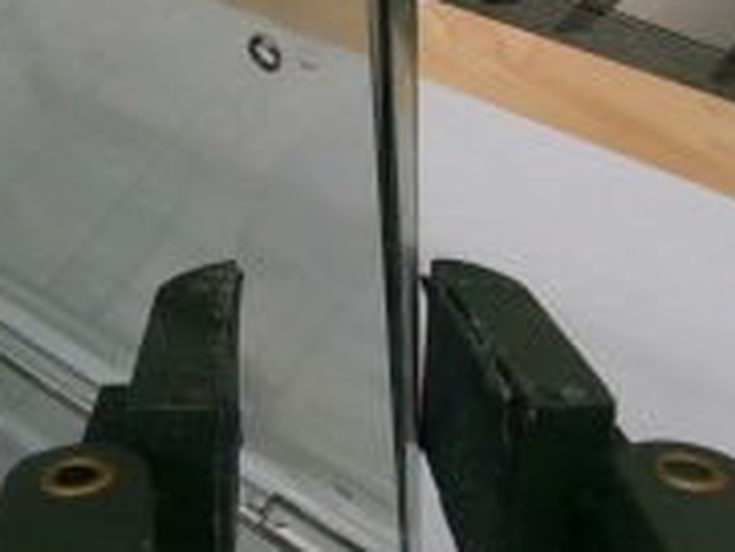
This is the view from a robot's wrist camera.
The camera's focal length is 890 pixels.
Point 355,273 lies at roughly 3 inches from the camera.
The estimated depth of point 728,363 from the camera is 10 inches.
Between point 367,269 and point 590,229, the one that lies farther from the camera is point 590,229.
